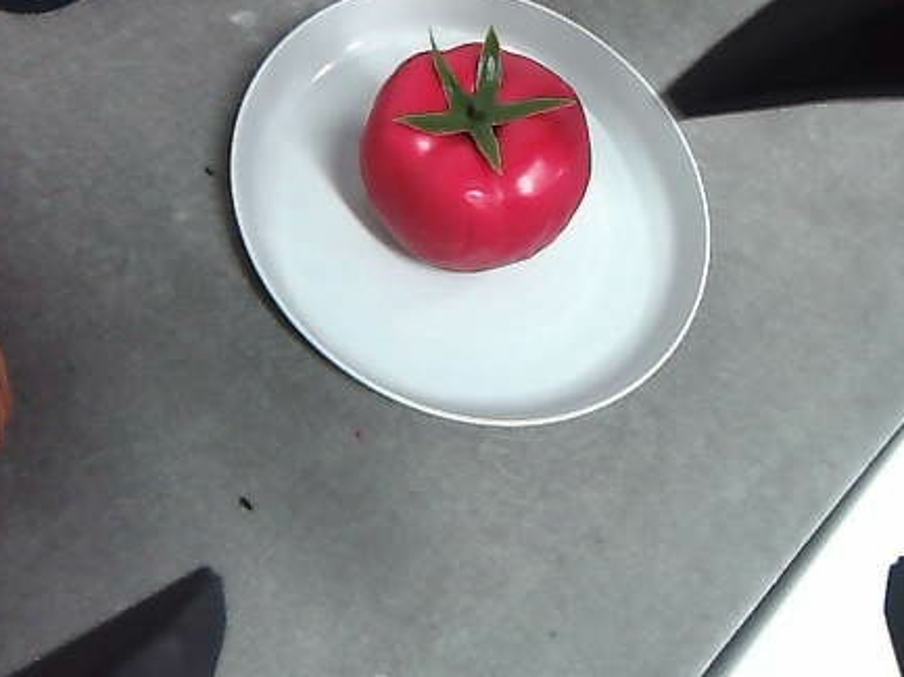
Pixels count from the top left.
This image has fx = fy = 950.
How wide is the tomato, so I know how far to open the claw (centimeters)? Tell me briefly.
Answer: Somewhere near 7.6 centimeters.
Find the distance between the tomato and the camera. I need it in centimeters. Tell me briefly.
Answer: It's 30.7 centimeters away.
